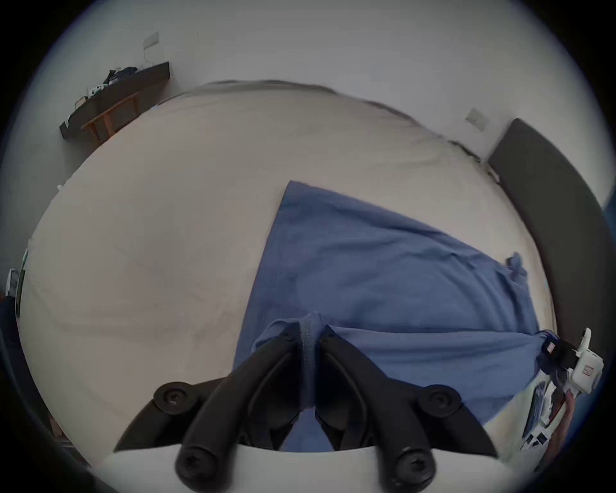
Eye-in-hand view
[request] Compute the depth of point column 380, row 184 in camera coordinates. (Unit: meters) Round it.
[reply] 0.30 m
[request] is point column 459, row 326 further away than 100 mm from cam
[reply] Yes
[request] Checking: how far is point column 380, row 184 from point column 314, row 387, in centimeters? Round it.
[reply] 32 cm
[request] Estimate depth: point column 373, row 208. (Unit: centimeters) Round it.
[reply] 25 cm
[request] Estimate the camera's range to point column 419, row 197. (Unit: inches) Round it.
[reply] 12 in
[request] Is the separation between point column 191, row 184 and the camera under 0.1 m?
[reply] No
